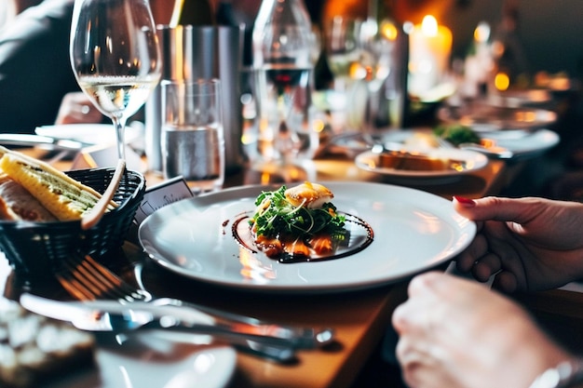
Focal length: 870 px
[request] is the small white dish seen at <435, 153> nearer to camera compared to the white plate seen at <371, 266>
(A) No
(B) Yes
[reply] A
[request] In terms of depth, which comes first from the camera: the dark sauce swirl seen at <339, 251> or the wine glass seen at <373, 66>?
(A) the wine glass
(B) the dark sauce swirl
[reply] B
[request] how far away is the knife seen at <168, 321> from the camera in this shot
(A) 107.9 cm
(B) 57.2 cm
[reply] B
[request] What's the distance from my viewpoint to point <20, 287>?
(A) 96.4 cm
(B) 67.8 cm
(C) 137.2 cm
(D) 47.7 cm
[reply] B
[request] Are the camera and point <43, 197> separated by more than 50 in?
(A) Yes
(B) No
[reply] B
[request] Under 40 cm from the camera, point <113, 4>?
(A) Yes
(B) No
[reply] B
